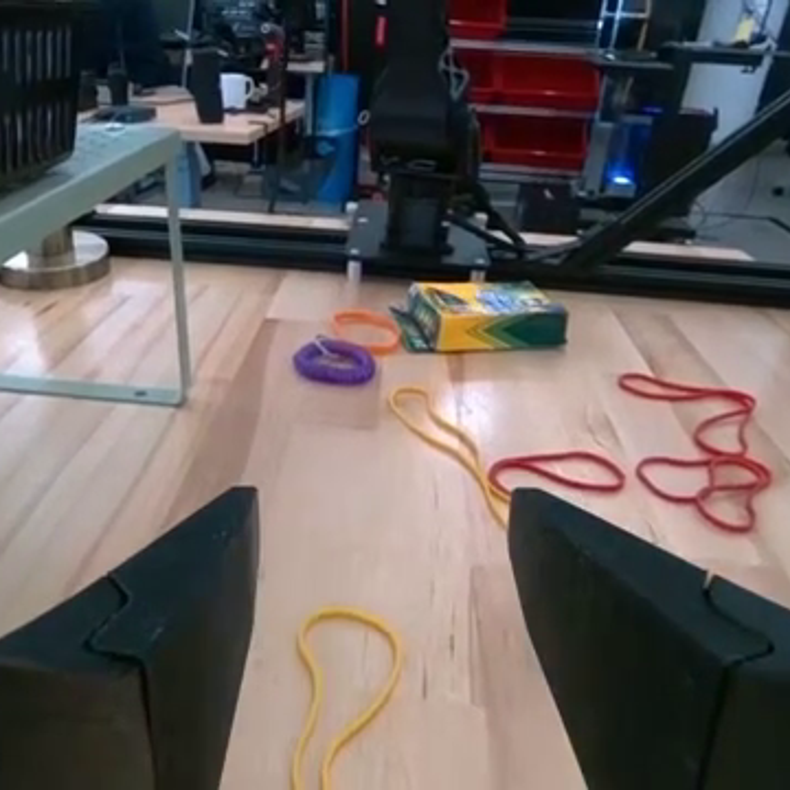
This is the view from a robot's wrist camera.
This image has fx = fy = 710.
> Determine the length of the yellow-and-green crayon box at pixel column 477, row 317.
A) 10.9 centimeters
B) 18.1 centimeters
A
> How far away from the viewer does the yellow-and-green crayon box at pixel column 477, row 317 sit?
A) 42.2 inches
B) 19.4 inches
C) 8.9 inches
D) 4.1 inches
B
